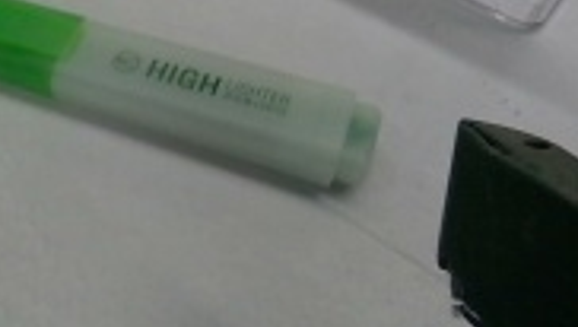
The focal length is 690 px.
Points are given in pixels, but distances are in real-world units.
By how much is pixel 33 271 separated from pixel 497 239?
0.11m

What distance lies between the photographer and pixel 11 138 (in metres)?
0.17

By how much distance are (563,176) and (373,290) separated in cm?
8.5

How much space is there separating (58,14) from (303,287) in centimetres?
9.5

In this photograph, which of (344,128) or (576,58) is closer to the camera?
(344,128)

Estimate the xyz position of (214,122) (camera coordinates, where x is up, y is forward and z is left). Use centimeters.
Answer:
(1.0, 17.1, 1.9)

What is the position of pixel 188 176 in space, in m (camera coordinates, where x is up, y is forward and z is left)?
(-0.003, 0.175, 0.026)

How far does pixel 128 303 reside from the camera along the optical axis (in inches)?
6.14

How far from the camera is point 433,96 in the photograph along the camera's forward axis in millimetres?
200

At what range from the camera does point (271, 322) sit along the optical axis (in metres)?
0.16

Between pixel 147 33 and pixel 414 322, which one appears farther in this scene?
pixel 147 33

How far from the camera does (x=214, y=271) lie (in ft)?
0.54

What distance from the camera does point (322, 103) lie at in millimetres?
173

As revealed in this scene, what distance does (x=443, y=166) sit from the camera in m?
0.19

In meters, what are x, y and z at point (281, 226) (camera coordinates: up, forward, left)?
(-0.015, 0.172, 0.003)

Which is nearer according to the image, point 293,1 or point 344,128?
point 344,128

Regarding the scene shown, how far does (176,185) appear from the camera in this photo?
173 mm

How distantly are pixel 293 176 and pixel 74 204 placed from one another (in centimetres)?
5.6

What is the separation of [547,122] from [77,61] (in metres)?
0.12

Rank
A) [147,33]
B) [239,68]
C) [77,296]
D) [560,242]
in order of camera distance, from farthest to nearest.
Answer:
[147,33], [239,68], [77,296], [560,242]

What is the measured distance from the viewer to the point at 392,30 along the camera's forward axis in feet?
0.69

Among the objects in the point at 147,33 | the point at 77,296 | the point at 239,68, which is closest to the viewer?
the point at 77,296

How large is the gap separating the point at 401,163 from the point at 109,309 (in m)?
0.08
